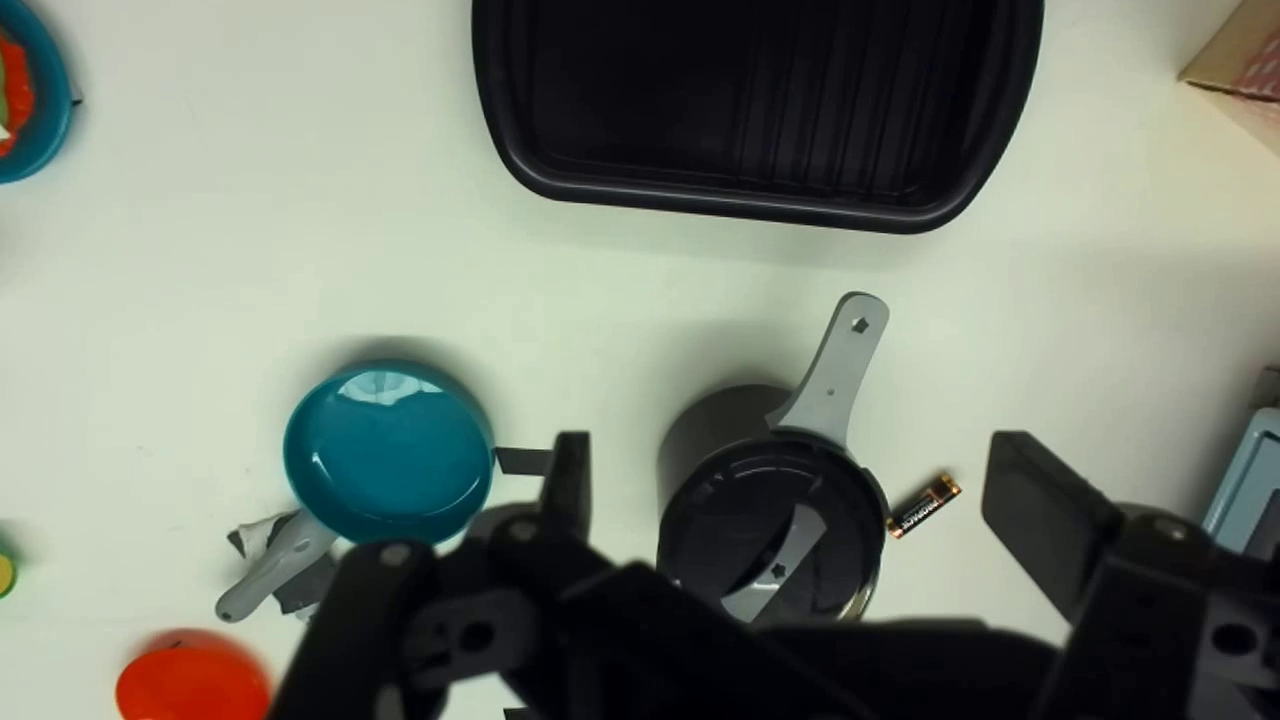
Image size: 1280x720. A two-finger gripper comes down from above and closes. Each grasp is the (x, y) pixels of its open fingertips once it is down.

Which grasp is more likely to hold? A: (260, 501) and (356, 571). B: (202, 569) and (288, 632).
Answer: A

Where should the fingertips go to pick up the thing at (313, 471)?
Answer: [[277, 501], [352, 442]]

